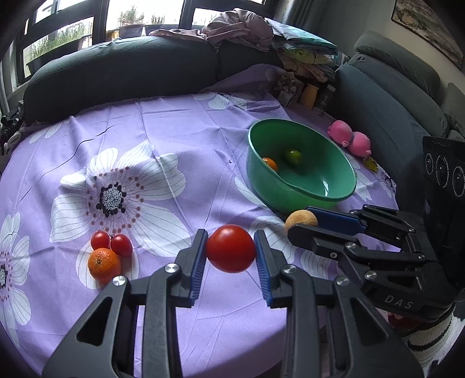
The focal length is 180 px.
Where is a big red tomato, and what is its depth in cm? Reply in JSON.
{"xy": [231, 247], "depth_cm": 10.0}
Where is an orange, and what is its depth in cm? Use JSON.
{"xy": [105, 265], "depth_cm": 14.3}
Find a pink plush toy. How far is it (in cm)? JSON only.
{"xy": [350, 138], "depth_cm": 51.3}
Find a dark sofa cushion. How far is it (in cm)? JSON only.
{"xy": [122, 76], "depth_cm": 38.6}
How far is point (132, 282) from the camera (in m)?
0.068
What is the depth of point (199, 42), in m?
0.456
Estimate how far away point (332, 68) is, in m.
0.683
